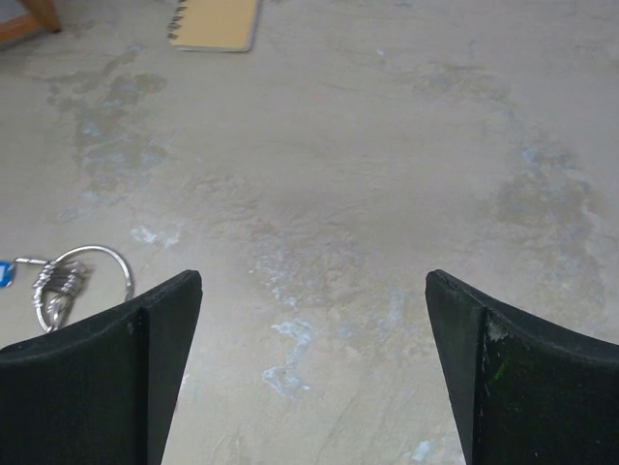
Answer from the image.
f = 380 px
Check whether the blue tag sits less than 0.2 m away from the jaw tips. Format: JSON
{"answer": false}
